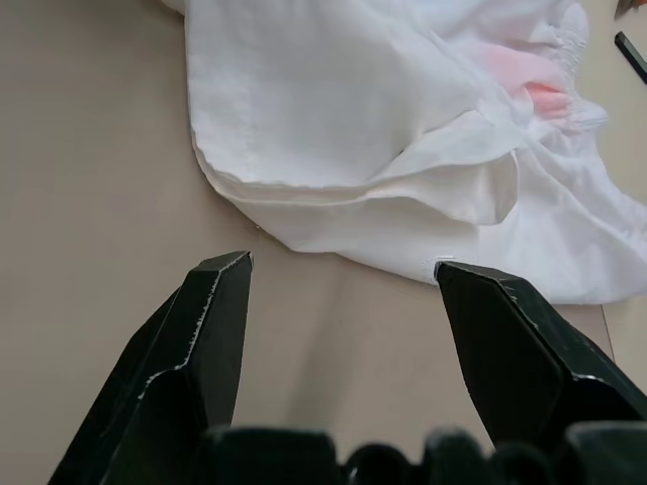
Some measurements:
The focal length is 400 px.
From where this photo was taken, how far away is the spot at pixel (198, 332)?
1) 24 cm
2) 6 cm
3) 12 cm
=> 2) 6 cm
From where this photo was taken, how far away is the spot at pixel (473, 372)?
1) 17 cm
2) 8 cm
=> 2) 8 cm
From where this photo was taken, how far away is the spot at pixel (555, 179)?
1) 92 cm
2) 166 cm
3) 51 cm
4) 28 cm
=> 4) 28 cm
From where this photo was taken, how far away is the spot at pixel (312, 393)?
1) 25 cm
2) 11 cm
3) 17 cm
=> 3) 17 cm
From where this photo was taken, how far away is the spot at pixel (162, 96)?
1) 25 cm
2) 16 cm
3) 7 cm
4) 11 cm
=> 2) 16 cm
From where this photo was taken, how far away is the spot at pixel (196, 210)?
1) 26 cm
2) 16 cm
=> 2) 16 cm
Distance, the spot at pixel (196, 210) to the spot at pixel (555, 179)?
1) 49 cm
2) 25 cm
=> 2) 25 cm
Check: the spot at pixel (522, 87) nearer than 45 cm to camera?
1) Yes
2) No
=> 1) Yes
